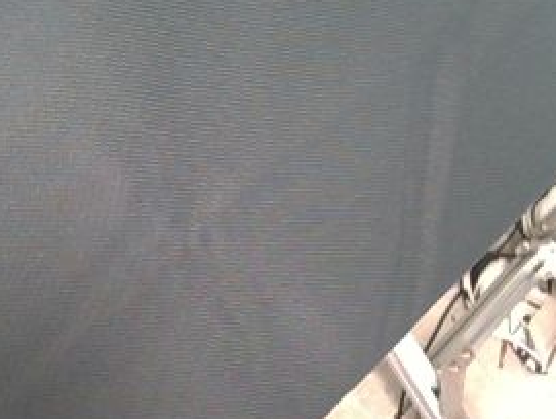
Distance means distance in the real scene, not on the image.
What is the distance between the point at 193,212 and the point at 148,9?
0.053m

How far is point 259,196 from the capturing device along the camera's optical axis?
22.4 centimetres

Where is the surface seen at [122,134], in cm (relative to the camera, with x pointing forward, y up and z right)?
(20.4, 1.9, -4.0)

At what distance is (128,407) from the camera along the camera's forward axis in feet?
0.643

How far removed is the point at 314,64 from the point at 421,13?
0.044 meters

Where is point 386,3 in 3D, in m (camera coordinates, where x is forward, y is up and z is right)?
(0.255, 0.060, 0.031)

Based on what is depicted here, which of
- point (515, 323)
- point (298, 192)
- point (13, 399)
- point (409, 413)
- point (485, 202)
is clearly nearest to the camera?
point (13, 399)

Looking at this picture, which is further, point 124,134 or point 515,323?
point 515,323

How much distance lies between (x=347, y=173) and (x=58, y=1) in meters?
0.094

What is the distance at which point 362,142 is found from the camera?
24.5cm

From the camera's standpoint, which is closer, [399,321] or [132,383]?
[132,383]

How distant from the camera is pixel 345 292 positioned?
9.30 inches

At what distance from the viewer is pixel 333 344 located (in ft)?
0.762

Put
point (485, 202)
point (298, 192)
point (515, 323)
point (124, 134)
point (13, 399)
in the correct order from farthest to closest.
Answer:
1. point (515, 323)
2. point (485, 202)
3. point (298, 192)
4. point (124, 134)
5. point (13, 399)

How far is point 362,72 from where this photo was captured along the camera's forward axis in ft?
0.810

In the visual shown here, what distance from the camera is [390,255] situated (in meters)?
0.246

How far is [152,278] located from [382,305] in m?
0.075

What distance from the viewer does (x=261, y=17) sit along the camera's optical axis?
23.0 centimetres

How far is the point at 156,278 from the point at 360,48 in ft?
0.308

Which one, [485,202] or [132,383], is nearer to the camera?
[132,383]

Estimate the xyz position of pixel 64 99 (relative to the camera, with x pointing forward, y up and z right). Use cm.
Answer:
(19.6, 2.7, -5.2)

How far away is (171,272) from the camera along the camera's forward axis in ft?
0.679

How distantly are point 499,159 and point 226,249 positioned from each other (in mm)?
105
